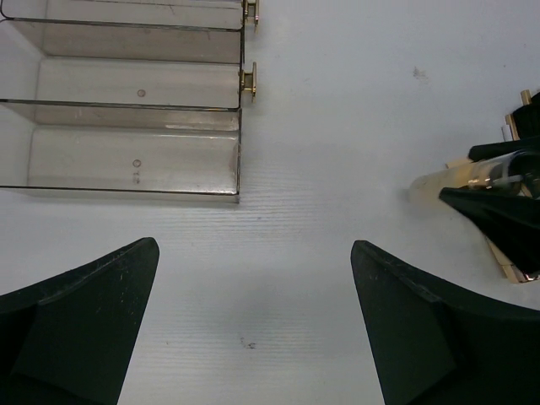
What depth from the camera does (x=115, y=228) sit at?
1.111 ft

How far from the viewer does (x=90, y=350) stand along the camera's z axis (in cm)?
9.4

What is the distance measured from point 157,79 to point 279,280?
10.01 inches

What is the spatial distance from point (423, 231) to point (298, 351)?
0.184m

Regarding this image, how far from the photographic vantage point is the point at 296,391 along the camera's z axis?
0.328m

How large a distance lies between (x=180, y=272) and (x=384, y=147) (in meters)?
0.258

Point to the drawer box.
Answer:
[126,101]

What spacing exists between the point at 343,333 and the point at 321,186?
154 millimetres

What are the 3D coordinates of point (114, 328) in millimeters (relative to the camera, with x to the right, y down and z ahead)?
(-51, 40, 109)

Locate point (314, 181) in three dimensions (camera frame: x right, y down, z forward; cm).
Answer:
(5.1, -2.8, 35.6)

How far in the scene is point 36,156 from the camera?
0.343 meters

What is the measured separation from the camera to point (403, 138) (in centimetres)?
36.8

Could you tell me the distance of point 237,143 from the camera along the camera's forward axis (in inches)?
14.00

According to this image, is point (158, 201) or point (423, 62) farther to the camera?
point (423, 62)

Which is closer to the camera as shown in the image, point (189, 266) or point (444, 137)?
point (189, 266)

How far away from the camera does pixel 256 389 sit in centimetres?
32.6

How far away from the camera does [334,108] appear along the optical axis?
14.49 inches

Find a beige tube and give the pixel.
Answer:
(434, 182)

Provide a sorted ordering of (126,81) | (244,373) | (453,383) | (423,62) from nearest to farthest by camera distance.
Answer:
(453,383), (244,373), (126,81), (423,62)
